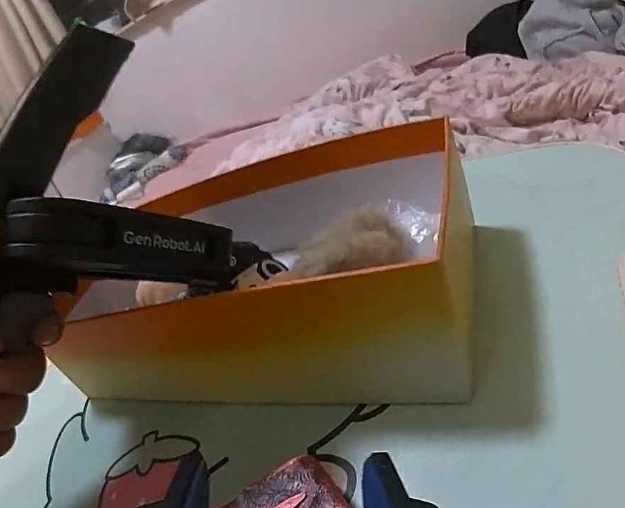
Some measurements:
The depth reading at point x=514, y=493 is 12 cm.
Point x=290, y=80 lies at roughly 146 cm from the camera.
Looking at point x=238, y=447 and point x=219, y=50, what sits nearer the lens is point x=238, y=447.
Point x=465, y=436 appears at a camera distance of 15 cm.
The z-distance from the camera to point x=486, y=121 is 80 cm.
